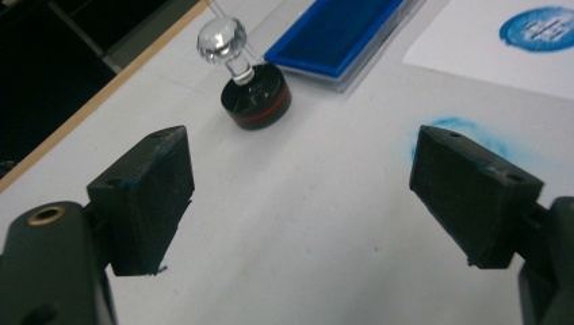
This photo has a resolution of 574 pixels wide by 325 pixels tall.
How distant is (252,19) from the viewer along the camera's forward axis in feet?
1.139

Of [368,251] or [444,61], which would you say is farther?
[444,61]

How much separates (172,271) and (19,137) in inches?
66.79

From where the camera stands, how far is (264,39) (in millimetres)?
308

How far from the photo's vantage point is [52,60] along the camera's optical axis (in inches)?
51.86

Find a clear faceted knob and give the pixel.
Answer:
(221,41)

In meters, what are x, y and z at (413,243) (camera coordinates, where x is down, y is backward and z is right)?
(0.039, -0.142, 0.062)

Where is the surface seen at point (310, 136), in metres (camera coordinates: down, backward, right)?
(-0.018, -0.207, 0.017)

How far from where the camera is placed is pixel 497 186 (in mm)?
69

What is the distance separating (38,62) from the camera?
1.291 metres

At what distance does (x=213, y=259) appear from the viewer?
178 mm

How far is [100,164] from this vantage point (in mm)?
291

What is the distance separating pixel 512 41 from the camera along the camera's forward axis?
0.186 m

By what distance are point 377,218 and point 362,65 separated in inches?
4.85

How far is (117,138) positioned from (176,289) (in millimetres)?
202

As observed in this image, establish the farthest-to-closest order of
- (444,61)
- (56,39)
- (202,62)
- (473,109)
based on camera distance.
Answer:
(56,39) > (202,62) > (444,61) > (473,109)

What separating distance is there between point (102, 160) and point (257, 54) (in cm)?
19.0

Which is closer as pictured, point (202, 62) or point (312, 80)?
point (312, 80)
